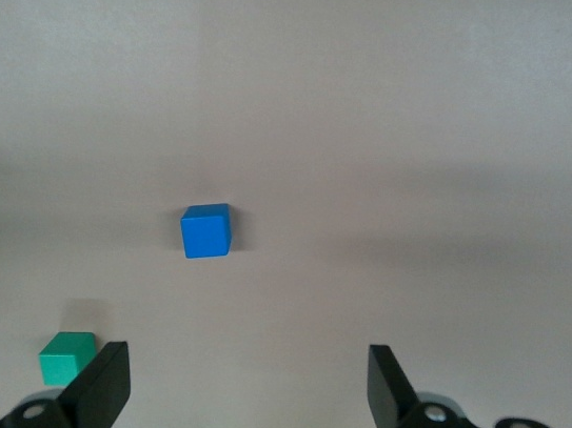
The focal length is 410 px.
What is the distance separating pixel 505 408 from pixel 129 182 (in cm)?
60.9

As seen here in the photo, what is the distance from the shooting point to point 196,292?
0.538 meters

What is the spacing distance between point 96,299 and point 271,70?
37.5cm

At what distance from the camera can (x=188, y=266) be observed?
527mm

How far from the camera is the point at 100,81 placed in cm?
45.5

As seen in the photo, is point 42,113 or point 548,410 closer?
point 42,113

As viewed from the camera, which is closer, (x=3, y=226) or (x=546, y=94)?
(x=546, y=94)

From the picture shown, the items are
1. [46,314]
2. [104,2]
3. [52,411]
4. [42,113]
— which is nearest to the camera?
[52,411]

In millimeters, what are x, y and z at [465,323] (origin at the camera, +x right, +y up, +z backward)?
(240, -147, -549)

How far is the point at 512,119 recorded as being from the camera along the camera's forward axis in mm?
465

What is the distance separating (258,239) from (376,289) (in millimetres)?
168

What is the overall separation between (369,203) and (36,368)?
20.60 inches

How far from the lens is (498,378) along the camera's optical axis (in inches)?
22.68

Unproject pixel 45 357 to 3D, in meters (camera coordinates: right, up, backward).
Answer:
(-0.309, -0.185, -0.519)

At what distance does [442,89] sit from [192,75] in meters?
0.282

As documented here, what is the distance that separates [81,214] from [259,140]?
24.3 centimetres

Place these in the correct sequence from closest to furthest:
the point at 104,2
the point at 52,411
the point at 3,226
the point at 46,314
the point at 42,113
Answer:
the point at 52,411 → the point at 104,2 → the point at 42,113 → the point at 3,226 → the point at 46,314

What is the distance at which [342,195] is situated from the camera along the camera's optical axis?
1.622 feet

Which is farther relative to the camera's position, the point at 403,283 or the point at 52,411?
the point at 403,283

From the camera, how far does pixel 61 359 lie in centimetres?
51.9

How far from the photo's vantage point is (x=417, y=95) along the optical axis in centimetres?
45.8

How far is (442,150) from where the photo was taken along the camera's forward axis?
477 millimetres

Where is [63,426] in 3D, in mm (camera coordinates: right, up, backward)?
(-57, -55, -104)
